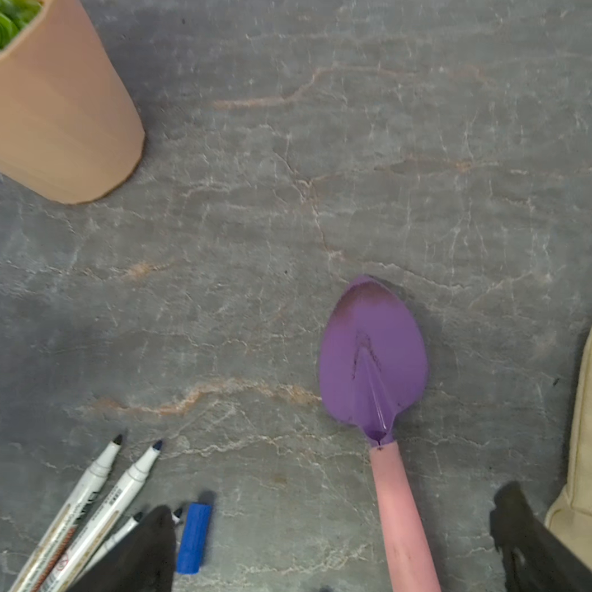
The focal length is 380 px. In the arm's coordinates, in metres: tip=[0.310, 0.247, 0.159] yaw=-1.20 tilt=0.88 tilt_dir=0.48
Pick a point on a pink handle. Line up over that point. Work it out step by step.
Pink handle: pixel (416, 588)
Going straight down, the gripper lands at: (368, 501)
Offset right in the picture ≈ 0.024 m
Offset up in the picture ≈ -0.035 m
Picture right, in the arm's axes = (cos(yaw), sin(yaw)) = (cos(-1.20), sin(-1.20)) = (0.362, -0.932)
Picture up, in the arm's axes = (-sin(yaw), cos(yaw)) = (0.932, 0.362)
Move = offset right × picture right + offset up × picture up = 0.024 × (0.362, -0.932) + (-0.035) × (0.932, 0.362) = (-0.024, -0.035) m
Goal = tip + move = (0.310, 0.247) + (-0.024, -0.035) = (0.286, 0.212) m
Distance to move = √((-0.024)² + (-0.035)²) = 0.042 m
Lined up already (within 0.02 m)? 0.042 ≥ 0.02, so no
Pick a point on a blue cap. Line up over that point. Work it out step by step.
Blue cap: pixel (192, 546)
Going straight down, the gripper lands at: (368, 501)
Offset right in the picture ≈ -0.103 m
Offset up in the picture ≈ -0.021 m
Picture right, in the arm's axes = (cos(yaw), sin(yaw)) = (cos(-1.20), sin(-1.20)) = (0.362, -0.932)
Picture up, in the arm's axes = (-sin(yaw), cos(yaw)) = (0.932, 0.362)
Move = offset right × picture right + offset up × picture up = -0.103 × (0.362, -0.932) + (-0.021) × (0.932, 0.362) = (-0.057, 0.088) m
Goal = tip + move = (0.310, 0.247) + (-0.057, 0.088) = (0.253, 0.335) m
Distance to move = √((-0.057)² + 0.088²) = 0.105 m
Lined up already (within 0.02 m)? 0.105 ≥ 0.02, so no
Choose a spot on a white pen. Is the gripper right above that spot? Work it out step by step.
White pen: pixel (61, 528)
Going straight down, the gripper lands at: (368, 501)
Offset right in the picture ≈ -0.192 m
Offset up in the picture ≈ -0.013 m
Picture right, in the arm's axes = (cos(yaw), sin(yaw)) = (cos(-1.20), sin(-1.20)) = (0.362, -0.932)
Picture up, in the arm's axes = (-sin(yaw), cos(yaw)) = (0.932, 0.362)
Move = offset right × picture right + offset up × picture up = -0.192 × (0.362, -0.932) + (-0.013) × (0.932, 0.362) = (-0.082, 0.174) m
Goal = tip + move = (0.310, 0.247) + (-0.082, 0.174) = (0.228, 0.421) m
Distance to move = √((-0.082)² + 0.174²) = 0.192 m
Lined up (within 0.02 m)? 0.192 ≥ 0.02, so no
